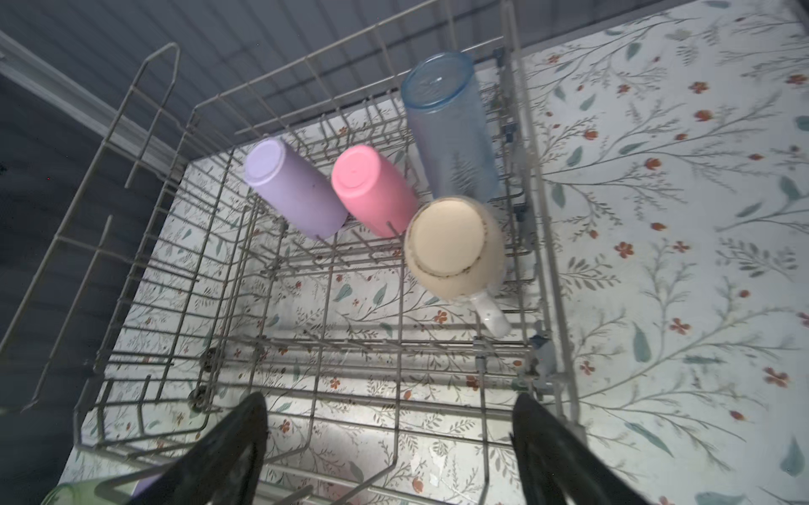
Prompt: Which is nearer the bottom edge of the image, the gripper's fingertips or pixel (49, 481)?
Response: Pixel (49, 481) is nearer the bottom of the image than the gripper's fingertips.

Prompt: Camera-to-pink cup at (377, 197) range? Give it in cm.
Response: Somewhere near 30.3 centimeters.

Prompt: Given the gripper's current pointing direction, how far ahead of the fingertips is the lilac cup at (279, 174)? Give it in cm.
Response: Approximately 26.1 centimeters.

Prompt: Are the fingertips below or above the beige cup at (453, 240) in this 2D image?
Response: In the 2D image, the fingertips are below the beige cup at (453, 240).

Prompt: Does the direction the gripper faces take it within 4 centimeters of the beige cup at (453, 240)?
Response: no

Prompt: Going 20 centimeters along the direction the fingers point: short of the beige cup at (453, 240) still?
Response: no

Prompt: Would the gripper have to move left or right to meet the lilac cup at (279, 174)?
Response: Going by the photo, left.

